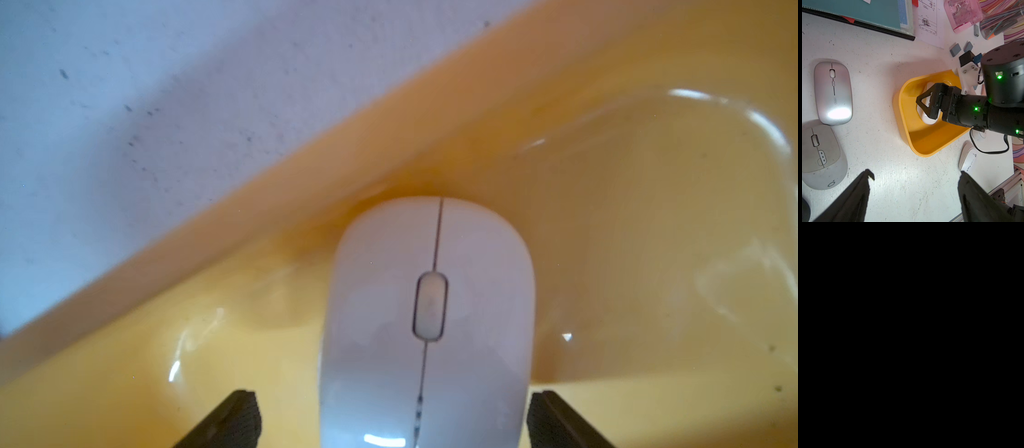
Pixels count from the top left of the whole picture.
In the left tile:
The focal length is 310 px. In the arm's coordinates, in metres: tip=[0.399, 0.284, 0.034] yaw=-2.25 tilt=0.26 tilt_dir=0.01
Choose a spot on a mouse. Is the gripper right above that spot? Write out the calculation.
Mouse: at (425, 342)
Where the gripper would land: (400, 409)
Gap right in the picture ≈ 0.007 m
Gap up in the picture ≈ 0.028 m
Picture right, in the arm's axes = (cos(yaw), sin(yaw)) = (cos(-2.25), sin(-2.25)) = (-0.628, -0.778)
Picture up, in the arm's axes = (-sin(yaw), cos(yaw)) = (0.778, -0.628)
Move = gap right · picture right + gap up · picture up = 0.007 · (-0.628, -0.778) + 0.028 · (0.778, -0.628) = (0.017, -0.023) m
Target = tip + move = (0.399, 0.284) + (0.017, -0.023) = (0.416, 0.261) m
Distance to move = √(0.017² + (-0.023)²) = 0.029 m
Lined up (within 0.02 m)? 0.029 ≥ 0.02, so no
